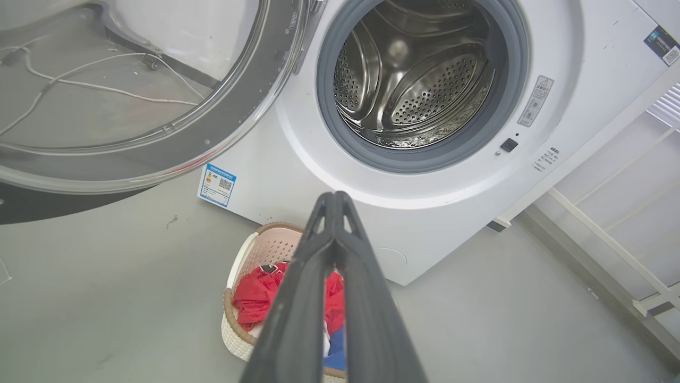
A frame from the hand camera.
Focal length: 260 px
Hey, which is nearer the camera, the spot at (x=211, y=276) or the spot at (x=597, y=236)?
the spot at (x=211, y=276)

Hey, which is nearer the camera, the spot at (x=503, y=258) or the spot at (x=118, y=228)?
the spot at (x=118, y=228)

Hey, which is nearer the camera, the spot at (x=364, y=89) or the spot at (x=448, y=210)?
the spot at (x=448, y=210)

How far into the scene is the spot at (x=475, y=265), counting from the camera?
102.7 centimetres

